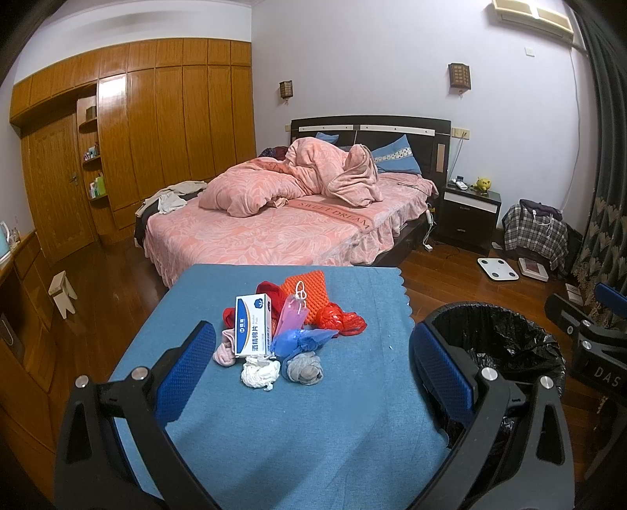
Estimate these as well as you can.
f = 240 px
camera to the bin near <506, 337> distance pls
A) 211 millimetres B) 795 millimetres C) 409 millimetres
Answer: C
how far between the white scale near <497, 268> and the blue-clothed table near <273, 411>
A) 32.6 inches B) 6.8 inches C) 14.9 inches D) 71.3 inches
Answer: D
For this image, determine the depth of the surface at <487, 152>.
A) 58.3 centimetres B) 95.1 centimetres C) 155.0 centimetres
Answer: C
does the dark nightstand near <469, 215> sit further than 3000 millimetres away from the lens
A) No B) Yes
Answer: A
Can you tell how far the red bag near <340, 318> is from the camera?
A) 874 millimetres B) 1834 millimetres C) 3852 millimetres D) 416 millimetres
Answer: D
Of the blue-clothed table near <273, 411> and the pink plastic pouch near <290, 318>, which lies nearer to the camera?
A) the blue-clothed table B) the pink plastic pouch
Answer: A
